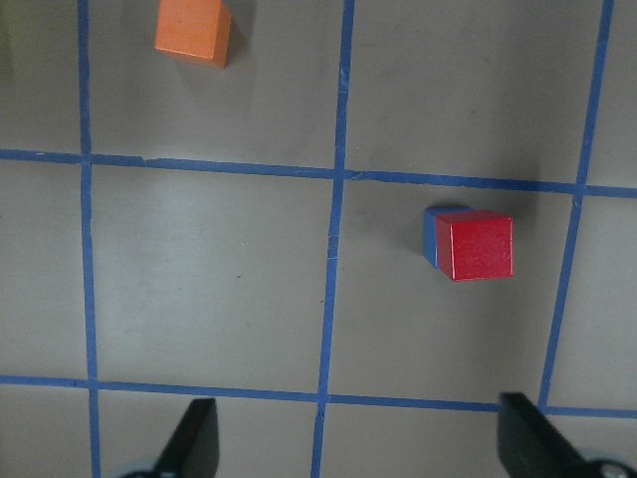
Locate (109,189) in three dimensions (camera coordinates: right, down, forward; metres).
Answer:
(-0.211, -0.045, 0.451)

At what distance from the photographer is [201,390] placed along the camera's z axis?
49.4 centimetres

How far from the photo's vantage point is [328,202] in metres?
0.455

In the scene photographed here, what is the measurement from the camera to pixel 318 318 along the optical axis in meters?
0.479

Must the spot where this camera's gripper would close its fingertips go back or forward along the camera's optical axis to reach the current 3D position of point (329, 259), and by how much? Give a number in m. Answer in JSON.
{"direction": "forward", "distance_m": 0.307}

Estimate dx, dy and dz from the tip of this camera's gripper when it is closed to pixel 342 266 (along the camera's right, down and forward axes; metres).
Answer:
(0.008, -0.029, 0.309)

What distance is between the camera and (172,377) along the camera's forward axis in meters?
0.491

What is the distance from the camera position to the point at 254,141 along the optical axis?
0.443 metres

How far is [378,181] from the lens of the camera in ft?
1.483

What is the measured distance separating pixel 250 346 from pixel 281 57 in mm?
290

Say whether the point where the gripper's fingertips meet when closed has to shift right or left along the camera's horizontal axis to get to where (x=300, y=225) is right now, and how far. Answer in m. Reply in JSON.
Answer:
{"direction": "left", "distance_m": 0.035}

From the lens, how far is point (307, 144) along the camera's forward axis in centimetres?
44.4

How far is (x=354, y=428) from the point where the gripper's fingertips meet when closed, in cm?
37.6

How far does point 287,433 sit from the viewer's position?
50.4cm

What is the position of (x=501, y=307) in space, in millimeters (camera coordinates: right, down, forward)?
(184, 74, 478)

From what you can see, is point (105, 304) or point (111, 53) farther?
point (105, 304)

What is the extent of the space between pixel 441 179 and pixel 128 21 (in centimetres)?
32.9

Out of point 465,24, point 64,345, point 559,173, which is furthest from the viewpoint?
point 64,345

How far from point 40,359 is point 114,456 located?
13.5cm

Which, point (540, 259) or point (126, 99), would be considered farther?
point (540, 259)

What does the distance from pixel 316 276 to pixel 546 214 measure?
0.786 feet

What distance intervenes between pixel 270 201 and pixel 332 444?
27.7cm

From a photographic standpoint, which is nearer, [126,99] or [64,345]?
[126,99]

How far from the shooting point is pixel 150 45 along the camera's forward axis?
42.6 cm

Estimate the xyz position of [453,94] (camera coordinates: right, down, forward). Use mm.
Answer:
(122, -134, 436)

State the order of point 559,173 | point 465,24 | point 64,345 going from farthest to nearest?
point 64,345, point 559,173, point 465,24

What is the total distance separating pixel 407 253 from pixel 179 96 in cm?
26.9
